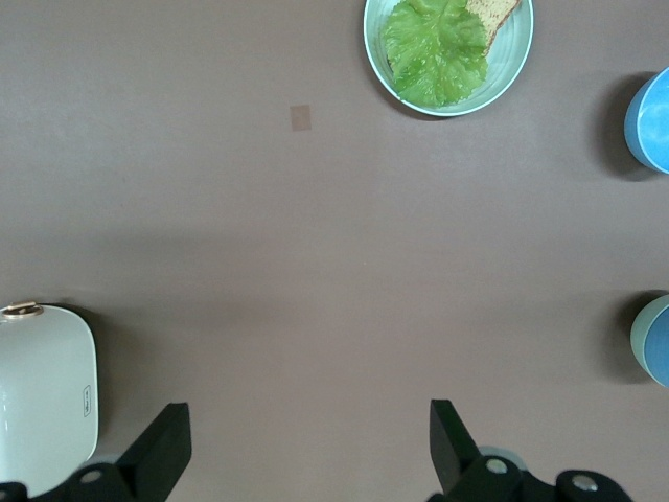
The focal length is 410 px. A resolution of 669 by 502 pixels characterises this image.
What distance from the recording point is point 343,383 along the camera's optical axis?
56.9 cm

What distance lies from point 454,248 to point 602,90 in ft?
0.89

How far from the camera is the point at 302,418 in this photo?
1.892 feet

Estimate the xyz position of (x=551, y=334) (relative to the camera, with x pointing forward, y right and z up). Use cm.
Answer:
(56.6, 30.0, -11.1)

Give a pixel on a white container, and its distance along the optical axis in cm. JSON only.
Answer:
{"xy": [41, 397], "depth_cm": 42.6}

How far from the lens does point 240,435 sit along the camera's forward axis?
0.58 meters

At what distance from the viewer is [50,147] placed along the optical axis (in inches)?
19.65

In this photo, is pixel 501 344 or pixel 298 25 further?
pixel 501 344

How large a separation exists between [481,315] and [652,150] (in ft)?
0.98

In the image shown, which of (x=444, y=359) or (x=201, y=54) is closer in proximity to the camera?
(x=201, y=54)

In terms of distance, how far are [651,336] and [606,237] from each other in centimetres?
13.5

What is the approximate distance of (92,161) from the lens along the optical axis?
50.3 centimetres

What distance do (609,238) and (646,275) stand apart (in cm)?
7.7

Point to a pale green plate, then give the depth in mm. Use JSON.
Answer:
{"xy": [513, 64], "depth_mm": 488}

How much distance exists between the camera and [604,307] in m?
0.56

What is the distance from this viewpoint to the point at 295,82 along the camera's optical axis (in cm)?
49.6

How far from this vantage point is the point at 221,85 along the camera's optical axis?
0.49 metres

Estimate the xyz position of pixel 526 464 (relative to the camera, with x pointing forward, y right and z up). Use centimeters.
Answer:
(60.2, 28.3, -31.4)

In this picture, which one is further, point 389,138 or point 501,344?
point 501,344
